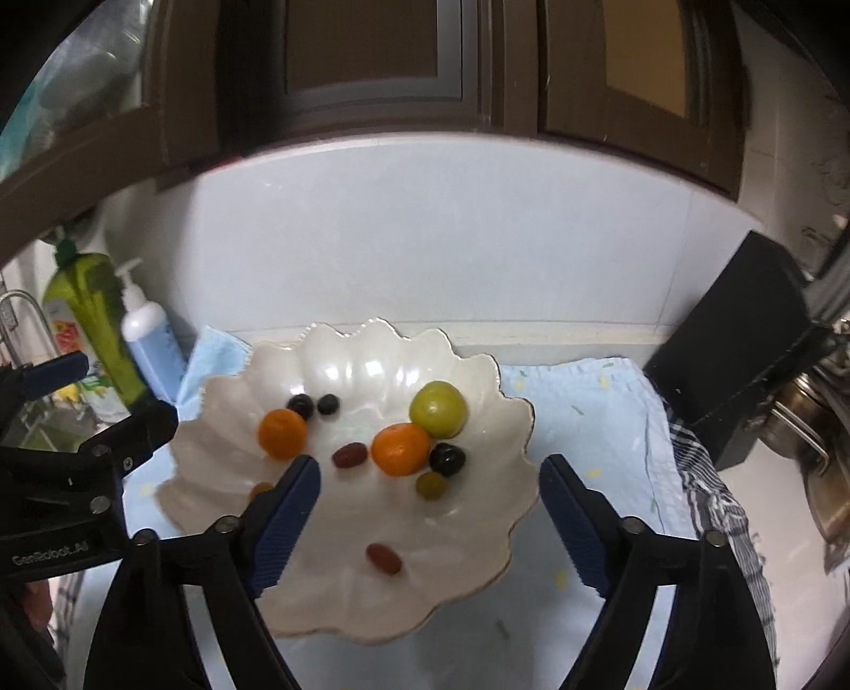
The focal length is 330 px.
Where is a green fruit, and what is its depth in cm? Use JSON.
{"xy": [438, 408], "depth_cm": 25.8}
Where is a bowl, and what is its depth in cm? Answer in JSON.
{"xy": [452, 542], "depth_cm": 19.6}
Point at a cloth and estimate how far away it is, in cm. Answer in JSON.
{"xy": [520, 633], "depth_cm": 15.4}
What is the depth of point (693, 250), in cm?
28.4
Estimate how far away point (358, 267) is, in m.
0.301
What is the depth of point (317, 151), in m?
0.227
